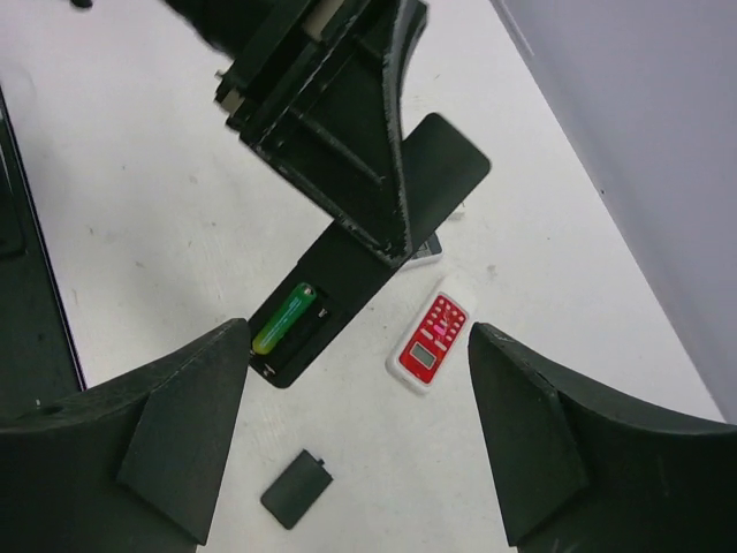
If the red-and-white remote at (426, 345) tows the green battery at (303, 294) behind it, which way is the pair heading in the image, right or left? Answer in JSON.
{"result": "right"}
Suppose a light puff of air blows the red-and-white remote at (426, 345) slightly toward the camera's left. Do the red-and-white remote at (426, 345) and the green battery at (303, 294) end up further apart or closer together? Answer in JSON.
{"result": "closer together"}
